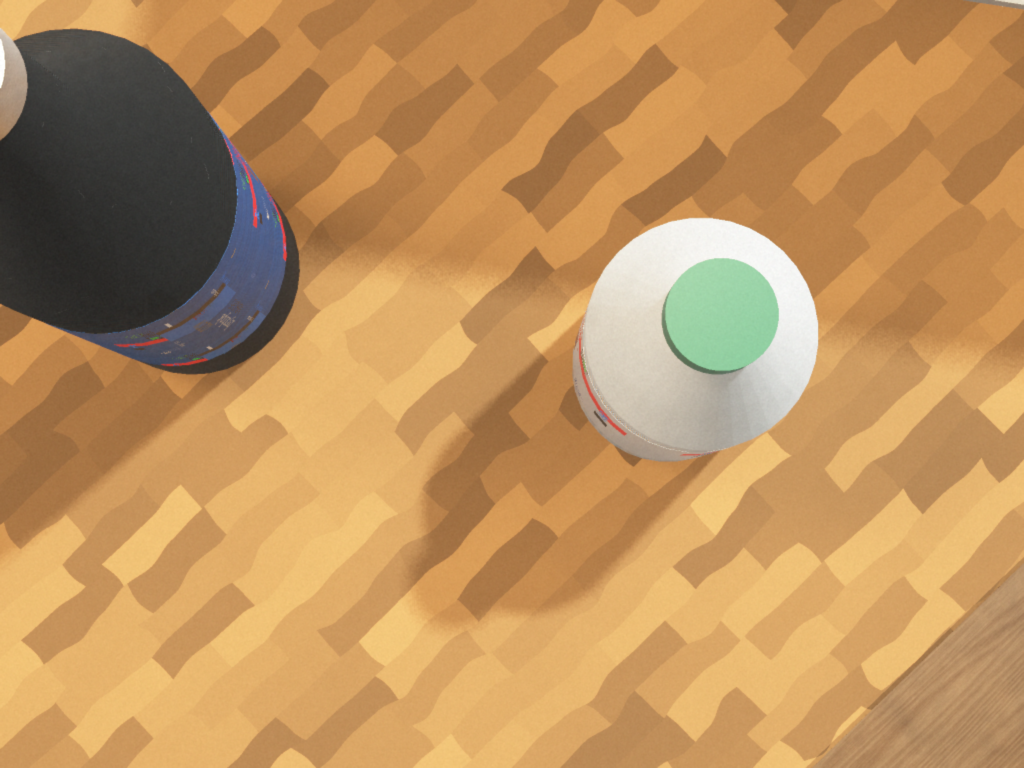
- What's the distance from my viewpoint to the surface at [510, 48] (inches)? Number only.
= 26.2
- Depth to the bottle at [694, 341], please. In inches, please. Number only.
= 19.0
- How far off is the surface at [1013, 413] from whoever took this picture (inches)? Number only.
= 25.8
- Is the surface at [75, 343] or is the surface at [57, 264] the farther one from the camera?
= surface at [75, 343]
- In this picture, how far from the camera is the surface at [579, 358] (inches)? Number only.
= 23.0
- Which one is farther, camera-wise: the surface at [671, 248] or the surface at [972, 62]?
= surface at [972, 62]
- Quick check: how far is the bottle at [694, 341] from the surface at [57, 264] (inches)? Number only.
= 6.4
